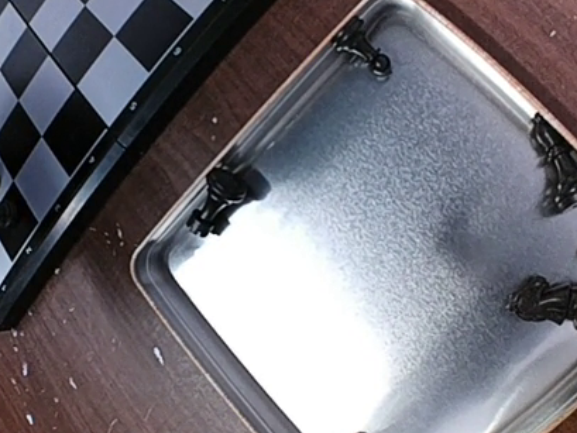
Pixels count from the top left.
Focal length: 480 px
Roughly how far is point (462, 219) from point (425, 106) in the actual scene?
~4.6 cm.
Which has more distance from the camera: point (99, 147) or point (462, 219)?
Point (99, 147).
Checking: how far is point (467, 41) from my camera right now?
~16.1 cm.
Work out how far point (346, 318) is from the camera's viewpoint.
~18.8 cm.
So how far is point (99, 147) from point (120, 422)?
~14.1 cm.
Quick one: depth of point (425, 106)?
~17.8 cm.
